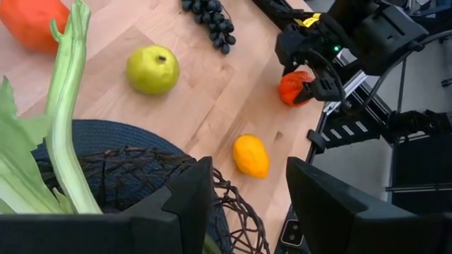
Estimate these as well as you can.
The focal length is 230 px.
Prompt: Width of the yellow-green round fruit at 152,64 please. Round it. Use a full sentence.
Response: Side to side, the width of the yellow-green round fruit at 152,64 is about 3 inches.

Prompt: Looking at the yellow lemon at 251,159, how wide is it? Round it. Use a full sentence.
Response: A gripper closing on the yellow lemon at 251,159 needs an opening of about 2 inches.

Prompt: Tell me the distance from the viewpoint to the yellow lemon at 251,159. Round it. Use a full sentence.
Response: In this image, the depth of the yellow lemon at 251,159 is roughly 14 inches.

